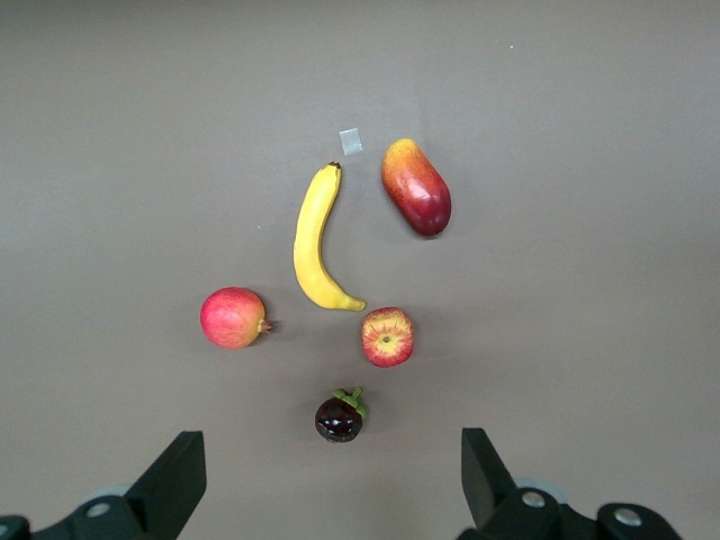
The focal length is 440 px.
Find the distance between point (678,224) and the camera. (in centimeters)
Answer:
55.6 cm
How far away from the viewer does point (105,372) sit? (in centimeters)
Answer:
61.1 cm
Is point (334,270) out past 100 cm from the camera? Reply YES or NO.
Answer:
NO
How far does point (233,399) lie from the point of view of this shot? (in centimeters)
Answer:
61.0 cm
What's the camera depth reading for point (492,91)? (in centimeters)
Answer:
54.1 cm
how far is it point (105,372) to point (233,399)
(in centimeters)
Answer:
18.6 cm
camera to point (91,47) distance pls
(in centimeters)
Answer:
54.8 cm
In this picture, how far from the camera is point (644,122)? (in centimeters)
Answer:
54.0 cm
